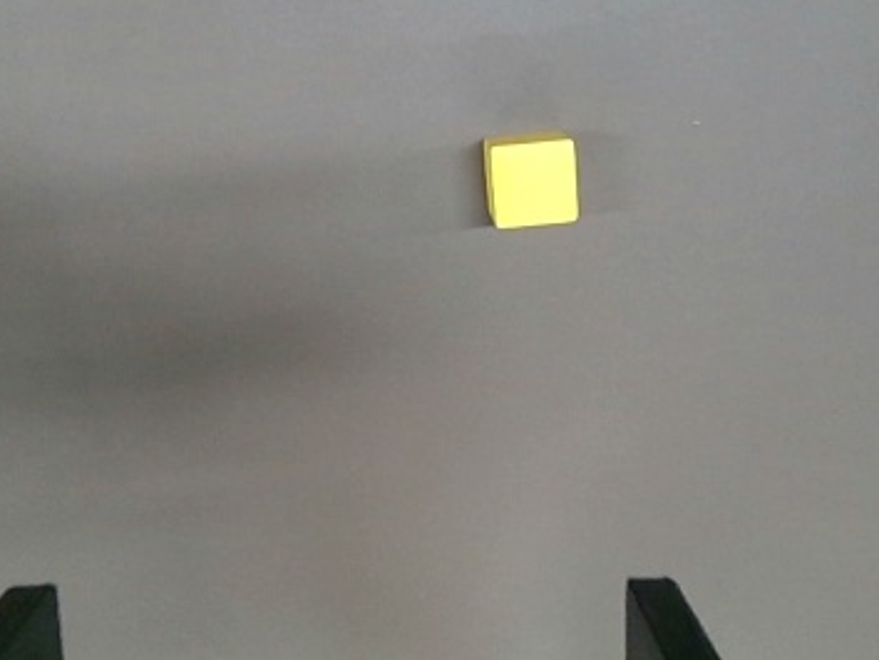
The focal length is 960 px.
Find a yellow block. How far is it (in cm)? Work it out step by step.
Location: (532, 169)
Edge pixels: (528, 135), (535, 224)
Apparent size = sqrt((535 - 528)^2 + (224 - 135)^2) = 89 px
True size: about 5.3 cm
Distance = focal length * true size / apparent size = 960 * 5.3 / 89 = 57.2 cm
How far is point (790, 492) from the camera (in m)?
0.666
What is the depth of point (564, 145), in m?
0.562
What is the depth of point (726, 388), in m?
0.648
